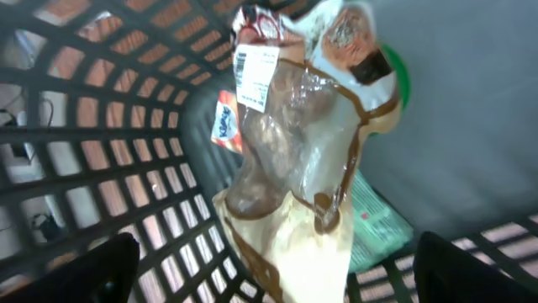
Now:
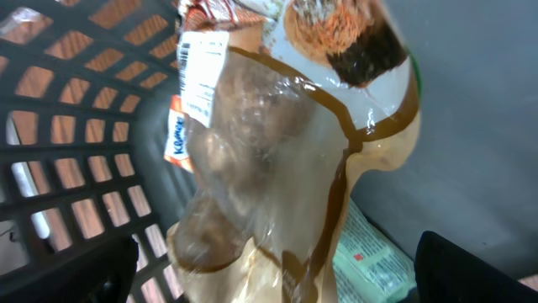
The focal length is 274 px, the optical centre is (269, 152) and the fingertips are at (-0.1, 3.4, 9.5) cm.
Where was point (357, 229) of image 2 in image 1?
[364, 193]
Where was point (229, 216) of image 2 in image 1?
[271, 178]
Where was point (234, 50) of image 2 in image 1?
[284, 61]
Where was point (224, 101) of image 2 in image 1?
[276, 94]
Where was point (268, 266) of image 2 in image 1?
[303, 209]
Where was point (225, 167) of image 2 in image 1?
[274, 140]
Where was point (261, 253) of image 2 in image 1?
[297, 201]
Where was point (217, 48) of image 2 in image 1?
[270, 58]
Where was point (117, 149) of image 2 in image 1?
[169, 133]
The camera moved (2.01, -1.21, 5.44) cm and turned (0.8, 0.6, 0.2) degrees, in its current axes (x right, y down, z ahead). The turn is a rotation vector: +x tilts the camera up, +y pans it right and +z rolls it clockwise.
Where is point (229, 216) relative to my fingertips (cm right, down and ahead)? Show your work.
Match in image 1: (271, 178)
Lens distortion: small
With the camera's turn undone = (271, 178) rotated by (-0.8, -0.6, -0.2) degrees = (268, 182)
Shift in x = 268 − 229 = 39 px
Pixels from centre = 268 − 269 = -1 px
Depth = (focal length × move right − pixels from centre × move ahead) / shift = (274 × 2.01 − (-1) × 5.44) / 39 = (550.74 − (-5.44)) / 39 = 556.18 / 39 = 14.3 cm
Right of the camera = (x − centre x) × depth / focal length = (229 − 269) × 14.3 / 274 = -2.1 cm
Down from the camera = (y − centre y) × depth / focal length = (216 − 152) × 14.3 / 274 = 3.3 cm
Offset = (right, down, depth) − fingertips = (-2.1, 3.3, 14.3) − (-0.1, 3.4, 9.5) = (-2.0, -0.1, 4.8) cm
Between the fingers? no
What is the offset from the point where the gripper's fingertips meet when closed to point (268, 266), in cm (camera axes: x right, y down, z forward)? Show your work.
Match in image 1: (303, 209)
Lens distortion: small
With the camera's turn undone = (303, 209) rotated by (-0.8, -0.6, -0.2) degrees = (300, 213)
Shift in y = 213 − 266 = -53 px
Pixels from centre = 213 − 152 = 61 px
Depth = (focal length × move down − pixels from centre × move ahead) / shift = (274 × (-1.21) − 61 × 5.44) / (-53) = (-331.54 − 331.84) / (-53) = -663.38 / (-53) = 12.5 cm
Right of the camera = (x − centre x) × depth / focal length = (268 − 269) × 12.5 / 274 = 0.0 cm
Down from the camera = (y − centre y) × depth / focal length = (266 − 152) × 12.5 / 274 = 5.2 cm
Offset = (right, down, depth) − fingertips = (0.0, 5.2, 12.5) − (-0.1, 3.4, 9.5) = (0.1, 1.8, 3.0) cm
Between the fingers? no
